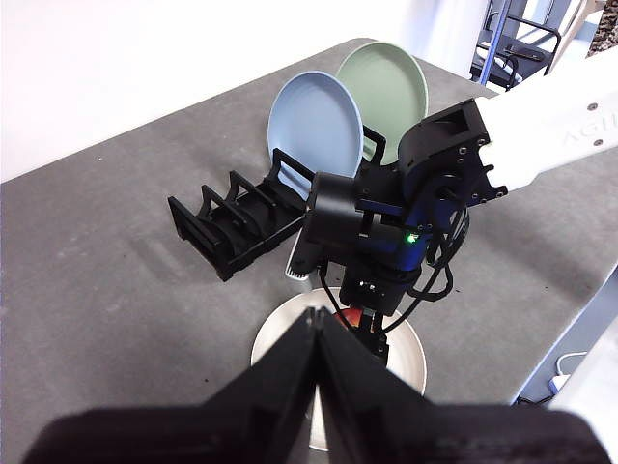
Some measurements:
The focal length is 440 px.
Query: distance from camera to the spot at pixel [435, 43]?
Result: 143.6 centimetres
Query: distance from the cream plate at [410, 353] to the spot at pixel [205, 91]?
Result: 68.3 centimetres
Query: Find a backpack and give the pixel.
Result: The camera can't see the backpack from here.
Query: Work out how far the blue plate is from the camera's viewpoint.
Result: 68.6 centimetres
Query: Can you see a grey desk? Reply YES or NO.
Result: YES
Query: Quick check: how far is the spot at pixel [237, 303] from the spot at pixel [48, 386]?
Result: 23.2 centimetres
Query: i need the depth for the black rack at [237, 222]
Result: 65.7 centimetres
